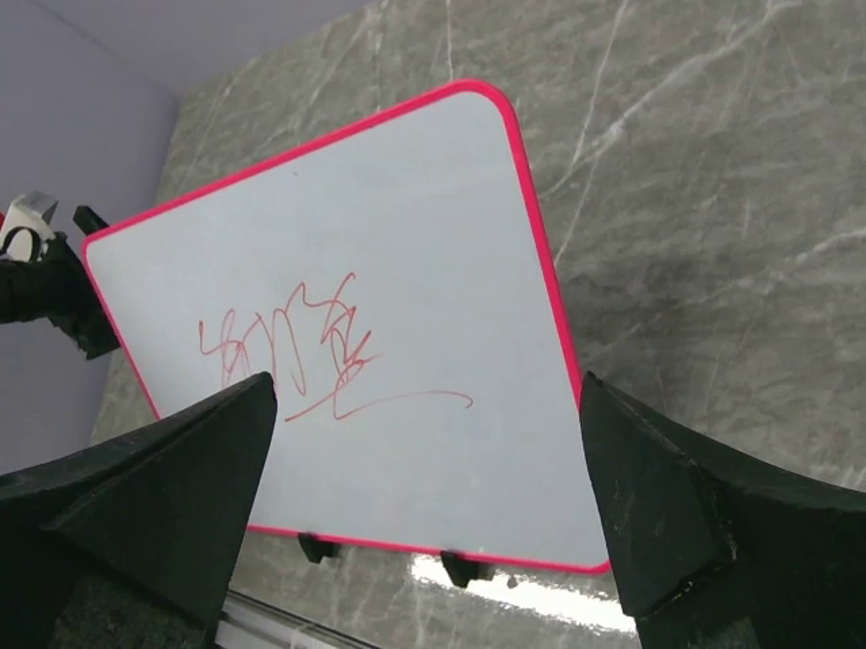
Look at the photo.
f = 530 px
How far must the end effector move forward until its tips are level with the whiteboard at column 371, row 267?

15.0 cm forward.

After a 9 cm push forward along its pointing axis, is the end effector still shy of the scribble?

Yes.

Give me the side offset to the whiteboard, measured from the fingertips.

4.0 cm to the left to line up with the whiteboard.

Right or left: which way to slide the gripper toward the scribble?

It's left for the scribble.

